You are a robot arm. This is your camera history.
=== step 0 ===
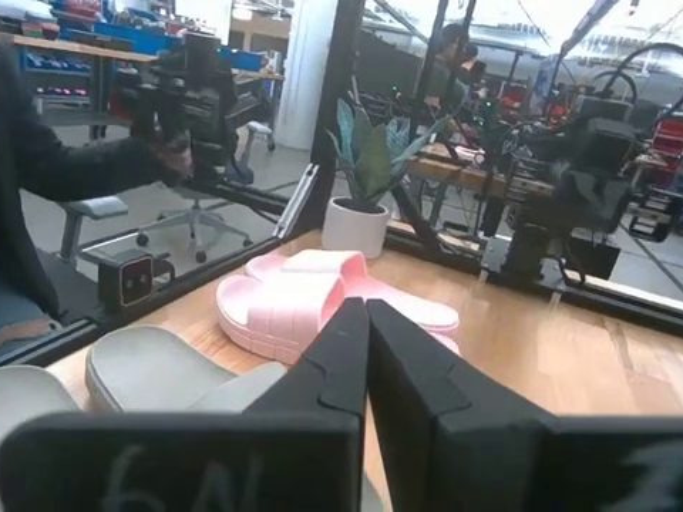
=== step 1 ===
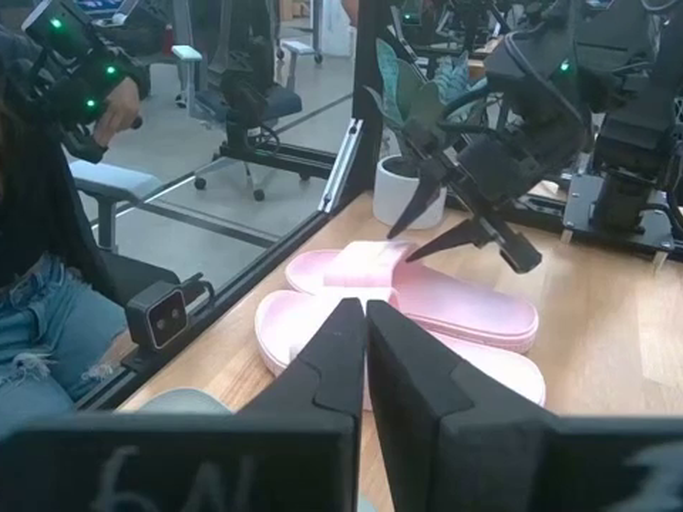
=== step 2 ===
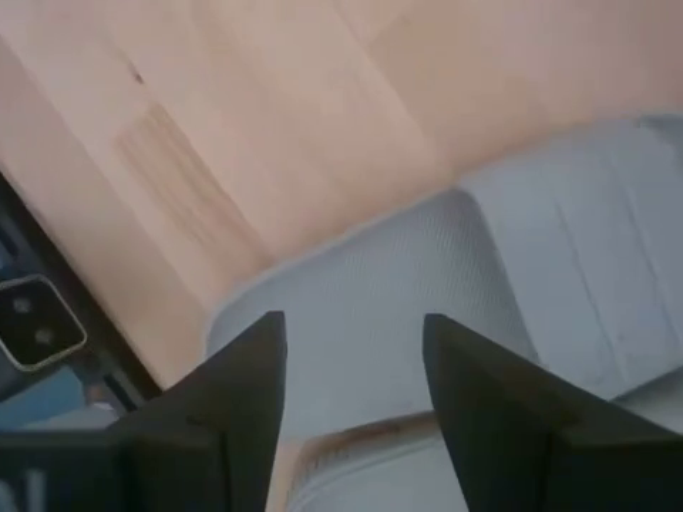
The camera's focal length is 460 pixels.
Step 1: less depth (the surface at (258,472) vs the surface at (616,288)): The surface at (258,472)
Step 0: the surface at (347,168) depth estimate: 69.3 centimetres
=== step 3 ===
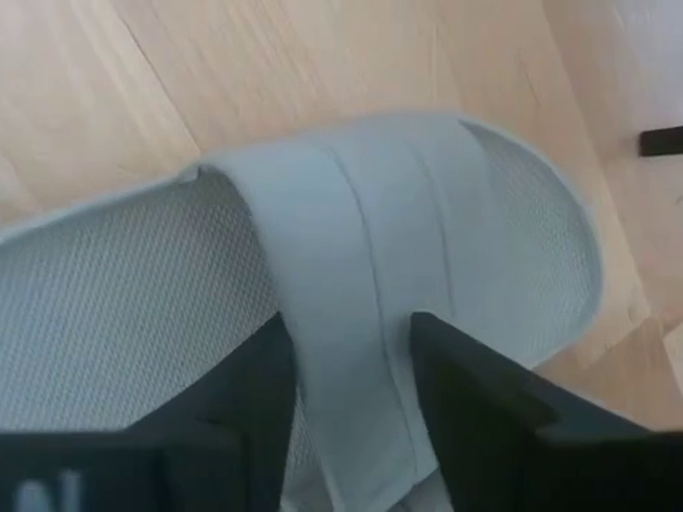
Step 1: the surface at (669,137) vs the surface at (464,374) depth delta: 46.4 centimetres
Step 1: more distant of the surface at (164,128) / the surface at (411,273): The surface at (164,128)
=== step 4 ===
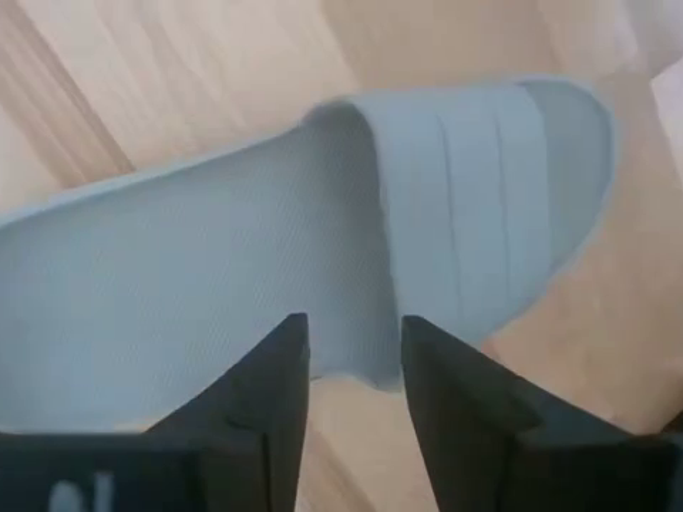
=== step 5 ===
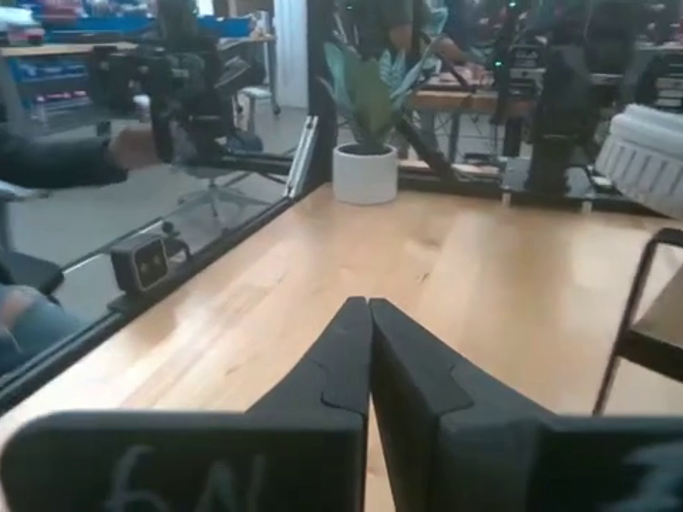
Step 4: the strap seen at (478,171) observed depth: 14.6 centimetres
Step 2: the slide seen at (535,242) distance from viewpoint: 15.5 centimetres
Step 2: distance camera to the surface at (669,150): 16.1 centimetres
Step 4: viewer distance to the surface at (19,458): 3.3 centimetres
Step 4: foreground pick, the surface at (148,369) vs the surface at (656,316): The surface at (148,369)
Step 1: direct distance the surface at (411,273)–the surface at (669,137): 33.6 centimetres
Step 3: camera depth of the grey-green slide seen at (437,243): 12.2 centimetres
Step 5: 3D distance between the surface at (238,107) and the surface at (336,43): 29.0 centimetres
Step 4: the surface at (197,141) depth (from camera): 17.0 centimetres
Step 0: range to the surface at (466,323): 57.9 centimetres
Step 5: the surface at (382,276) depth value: 49.0 centimetres
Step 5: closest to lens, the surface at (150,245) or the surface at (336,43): The surface at (150,245)
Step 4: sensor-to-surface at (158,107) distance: 16.4 centimetres
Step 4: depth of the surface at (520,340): 23.8 centimetres
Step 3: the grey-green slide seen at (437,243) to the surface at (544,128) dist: 10.0 centimetres
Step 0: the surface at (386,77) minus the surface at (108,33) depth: -265.6 centimetres
